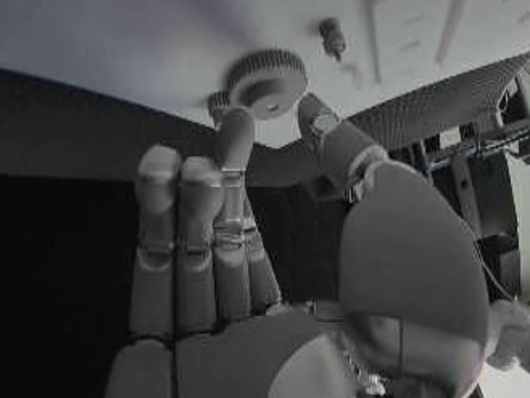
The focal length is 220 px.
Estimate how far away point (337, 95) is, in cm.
20.8
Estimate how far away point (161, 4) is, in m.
0.08
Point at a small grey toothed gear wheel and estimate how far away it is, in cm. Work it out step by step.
Location: (268, 82)
Endpoints: (267, 50), (267, 118)
Apparent size = 118 - 50 = 68 px
Actual size ≈ 4.2 cm
Distance = focal length * actual size / apparent size = 220 * 4.2 / 68 = 13.6 cm
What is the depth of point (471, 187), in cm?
80.5
